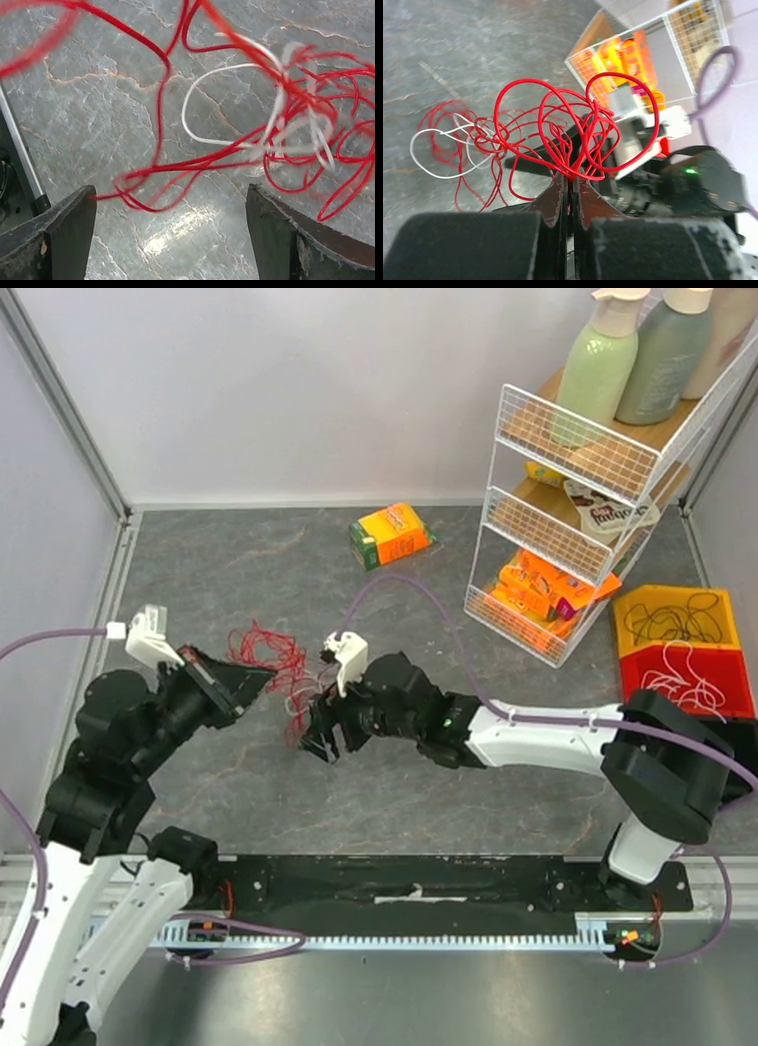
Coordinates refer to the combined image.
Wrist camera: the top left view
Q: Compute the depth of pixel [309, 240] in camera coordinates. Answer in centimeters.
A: 8.6 cm
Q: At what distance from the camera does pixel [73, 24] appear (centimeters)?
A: 35.9 cm
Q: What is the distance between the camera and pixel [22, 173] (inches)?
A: 13.2 in
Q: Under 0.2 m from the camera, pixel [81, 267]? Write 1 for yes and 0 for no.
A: 1
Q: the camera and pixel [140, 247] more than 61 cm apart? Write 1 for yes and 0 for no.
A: 0
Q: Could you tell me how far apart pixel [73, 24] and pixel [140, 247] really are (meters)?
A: 0.239 m
